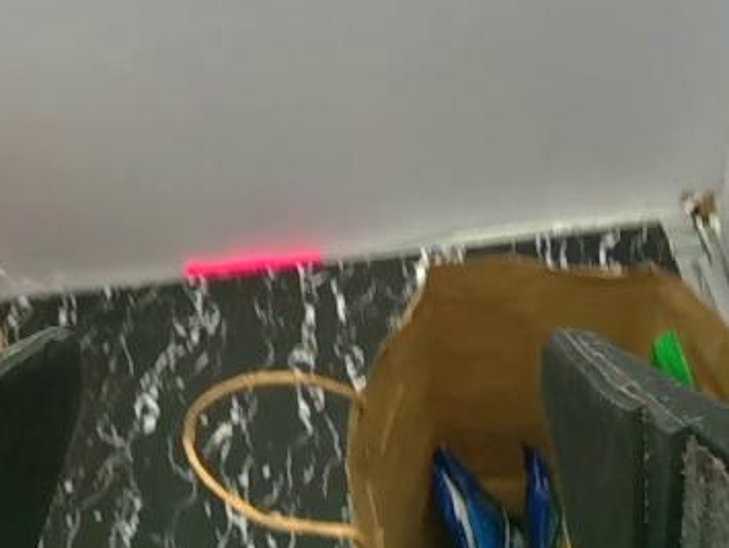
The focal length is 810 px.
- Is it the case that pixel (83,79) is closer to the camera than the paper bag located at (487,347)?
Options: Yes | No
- No
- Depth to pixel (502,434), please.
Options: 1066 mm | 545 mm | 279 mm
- 545 mm
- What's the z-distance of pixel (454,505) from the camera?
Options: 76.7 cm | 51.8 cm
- 51.8 cm
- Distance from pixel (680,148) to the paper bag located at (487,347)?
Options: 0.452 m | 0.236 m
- 0.452 m
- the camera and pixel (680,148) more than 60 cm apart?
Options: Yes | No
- Yes
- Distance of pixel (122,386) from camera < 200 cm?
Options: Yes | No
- Yes
